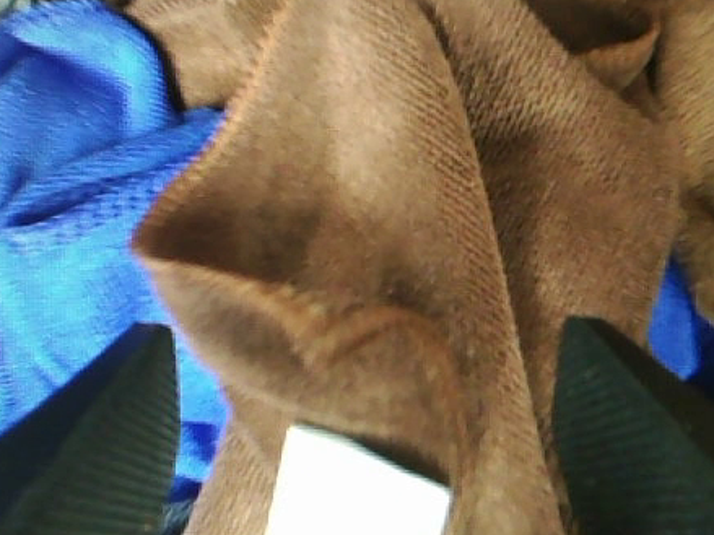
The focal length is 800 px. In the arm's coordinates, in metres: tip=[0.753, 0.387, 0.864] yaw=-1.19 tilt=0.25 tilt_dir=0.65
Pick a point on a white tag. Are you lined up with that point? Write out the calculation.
White tag: at (352, 521)
Where the gripper would land: (362, 374)
Offset right in the image ≈ -0.001 m
Offset up in the image ≈ -0.027 m
Image right, in the arm's axes = (cos(yaw), sin(yaw)) = (cos(-1.19), sin(-1.19)) = (0.372, -0.928)
Image up, in the arm's axes = (-sin(yaw), cos(yaw)) = (0.928, 0.372)
Move = offset right × image right + offset up × image up = -0.001 × (0.372, -0.928) + (-0.027) × (0.928, 0.372) = (-0.025, -0.009) m
Goal = tip + move = (0.753, 0.387) + (-0.025, -0.009) = (0.728, 0.378) m
Distance to move = √((-0.025)² + (-0.009)²) = 0.027 m
Lined up (within 0.02 m)? 0.027 ≥ 0.02, so no
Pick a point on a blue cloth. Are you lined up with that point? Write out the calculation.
Blue cloth: at (43, 254)
Where the gripper would land: (362, 374)
Offset right in the image ≈ -0.067 m
Offset up in the image ≈ 0.008 m
Image right, in the arm's axes = (cos(yaw), sin(yaw)) = (cos(-1.19), sin(-1.19)) = (0.372, -0.928)
Image up, in the arm's axes = (-sin(yaw), cos(yaw)) = (0.928, 0.372)
Move = offset right × image right + offset up × image up = -0.067 × (0.372, -0.928) + 0.008 × (0.928, 0.372) = (-0.018, 0.065) m
Goal = tip + move = (0.753, 0.387) + (-0.018, 0.065) = (0.735, 0.452) m
Distance to move = √((-0.018)² + 0.065²) = 0.067 m
Lined up (within 0.02 m)? 0.067 ≥ 0.02, so no
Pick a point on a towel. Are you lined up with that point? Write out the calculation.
Towel: at (464, 139)
Where the gripper would land: (362, 374)
Offset right in the image ≈ 0.016 m
Offset up in the image ≈ 0.035 m
Image right, in the arm's axes = (cos(yaw), sin(yaw)) = (cos(-1.19), sin(-1.19)) = (0.372, -0.928)
Image up, in the arm's axes = (-sin(yaw), cos(yaw)) = (0.928, 0.372)
Move = offset right × image right + offset up × image up = 0.016 × (0.372, -0.928) + 0.035 × (0.928, 0.372) = (0.038, -0.002) m
Goal = tip + move = (0.753, 0.387) + (0.038, -0.002) = (0.791, 0.385) m
Distance to move = √(0.038² + (-0.002)²) = 0.038 m
Lined up (within 0.02 m)? 0.038 ≥ 0.02, so no
